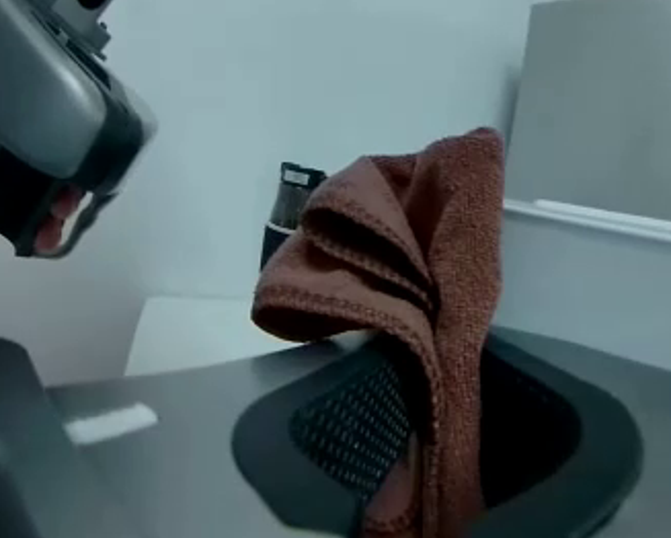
pixel (206, 89) vs pixel (368, 216) nearer: pixel (368, 216)
pixel (220, 132) observed depth (cm): 49.2
pixel (669, 9) depth (from camera) (cm): 19.9
pixel (481, 239) camera depth (cm): 8.9
distance from camera to pixel (237, 27) (cm): 43.3
pixel (624, 99) depth (from camera) (cm): 32.8
straight-line distance pixel (481, 239) to pixel (206, 89) (cm): 52.5
